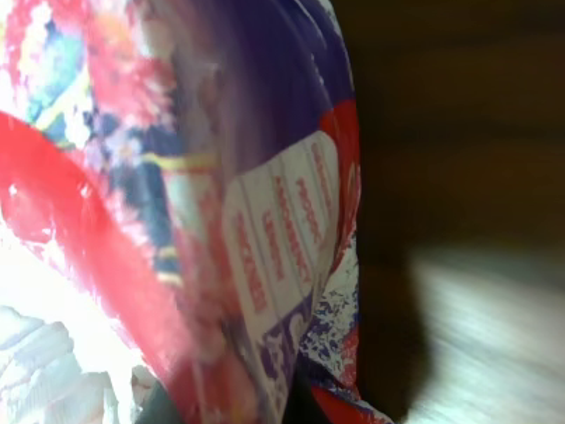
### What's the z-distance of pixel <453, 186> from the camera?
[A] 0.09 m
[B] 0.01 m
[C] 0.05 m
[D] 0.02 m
A

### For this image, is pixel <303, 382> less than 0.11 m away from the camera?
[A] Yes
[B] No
A

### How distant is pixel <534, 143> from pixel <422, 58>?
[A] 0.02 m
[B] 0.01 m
A

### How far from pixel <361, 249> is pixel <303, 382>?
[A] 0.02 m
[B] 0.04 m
B

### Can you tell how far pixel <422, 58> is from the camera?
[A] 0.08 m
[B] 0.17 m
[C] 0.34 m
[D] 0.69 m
A

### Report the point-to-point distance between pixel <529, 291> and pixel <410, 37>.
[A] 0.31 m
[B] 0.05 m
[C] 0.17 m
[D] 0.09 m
B

